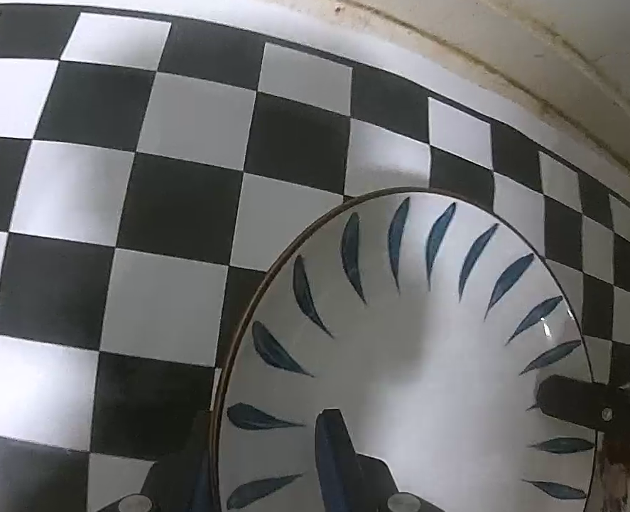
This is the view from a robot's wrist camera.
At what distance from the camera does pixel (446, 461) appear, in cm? 17.1 centimeters
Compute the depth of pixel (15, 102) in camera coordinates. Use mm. 128 millimeters
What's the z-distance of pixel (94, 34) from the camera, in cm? 14.3 centimeters
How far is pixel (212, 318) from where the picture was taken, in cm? 14.4 centimeters
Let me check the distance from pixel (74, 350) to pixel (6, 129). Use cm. 8.7 centimeters
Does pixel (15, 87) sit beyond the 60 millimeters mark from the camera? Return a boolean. true
